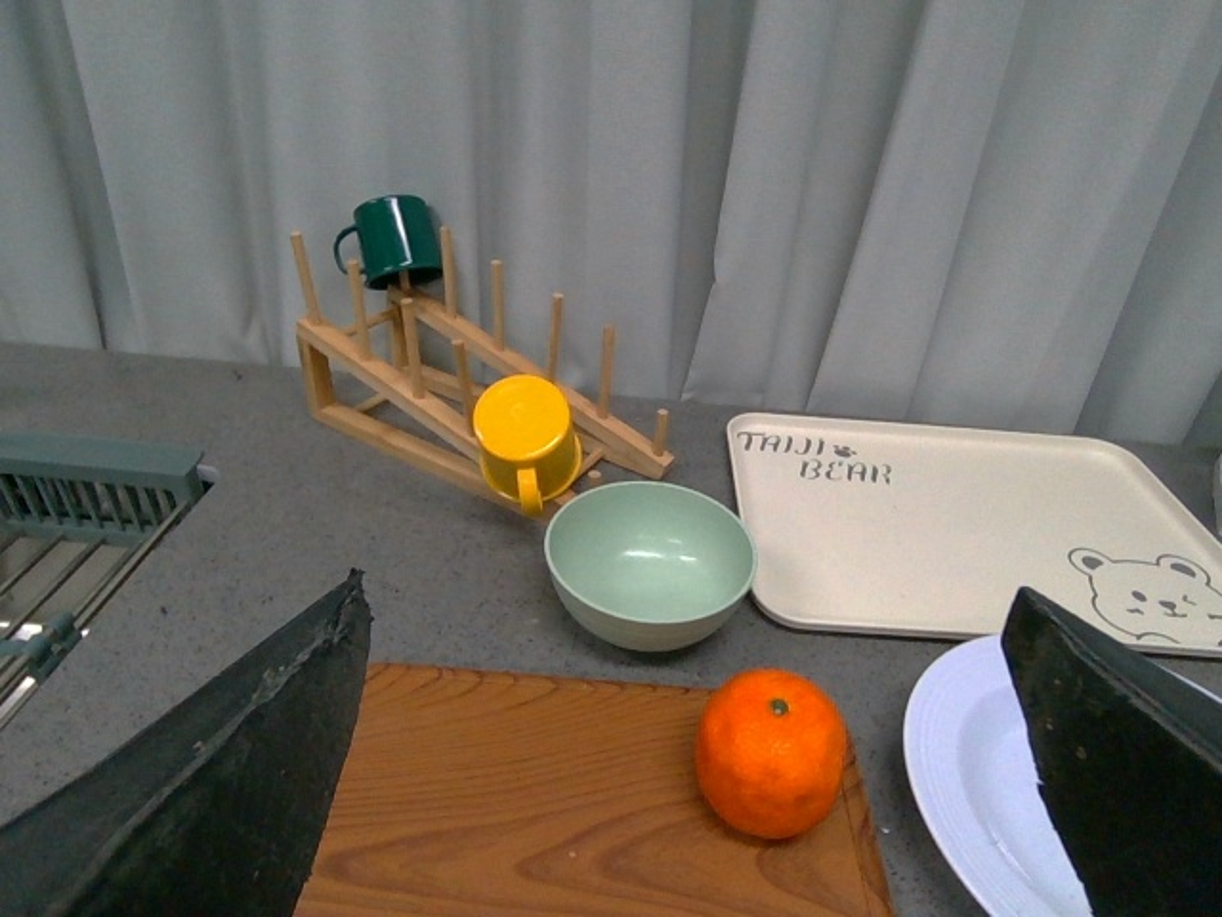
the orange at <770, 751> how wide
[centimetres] 7.3 centimetres
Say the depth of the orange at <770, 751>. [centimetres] 34.7 centimetres
